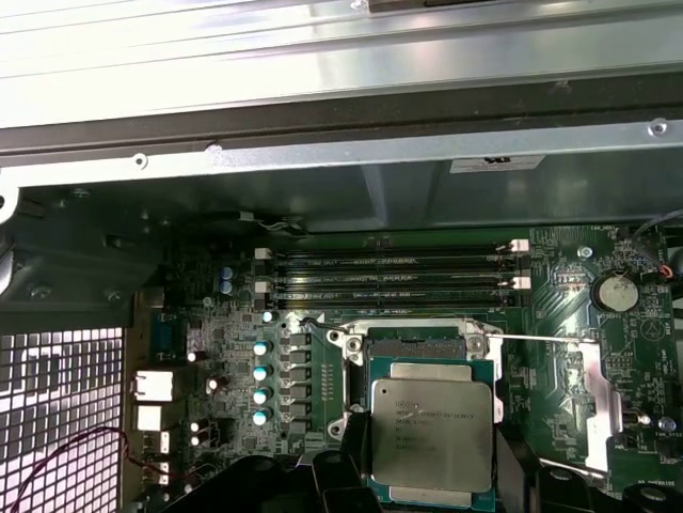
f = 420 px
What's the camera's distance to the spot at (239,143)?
4.7 in
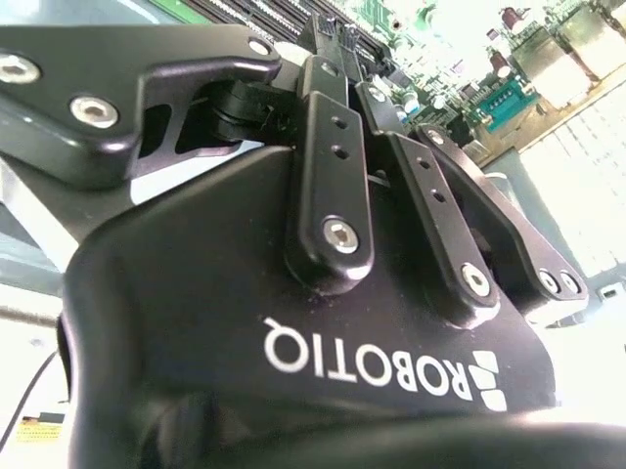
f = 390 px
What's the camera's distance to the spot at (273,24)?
7.1 in
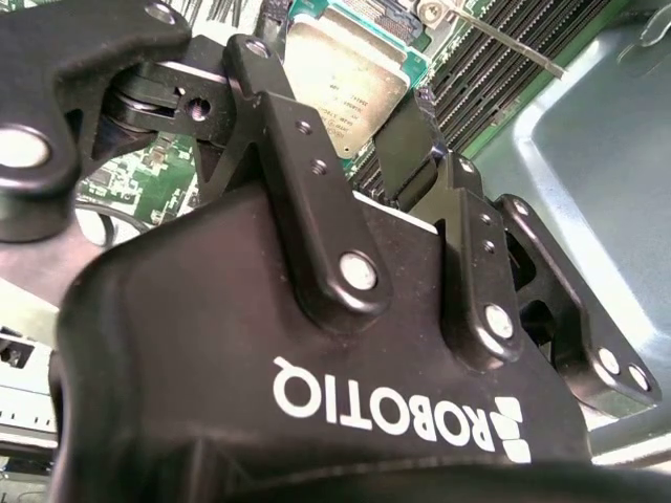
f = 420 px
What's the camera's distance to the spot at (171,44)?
3.9 in
